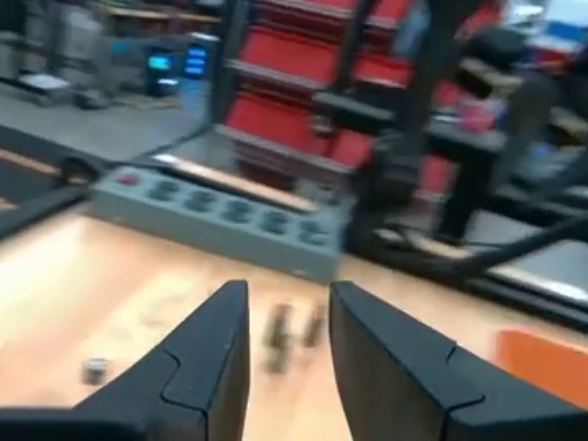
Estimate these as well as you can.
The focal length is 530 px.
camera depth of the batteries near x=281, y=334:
50.6 cm
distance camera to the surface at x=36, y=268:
52.7 cm
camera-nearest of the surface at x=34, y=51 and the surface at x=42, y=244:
the surface at x=42, y=244
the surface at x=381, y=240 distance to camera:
79.8 cm
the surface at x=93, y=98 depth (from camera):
471.8 cm
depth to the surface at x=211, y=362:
7.2 cm
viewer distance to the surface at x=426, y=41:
66.1 cm
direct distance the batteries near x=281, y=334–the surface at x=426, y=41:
40.4 cm
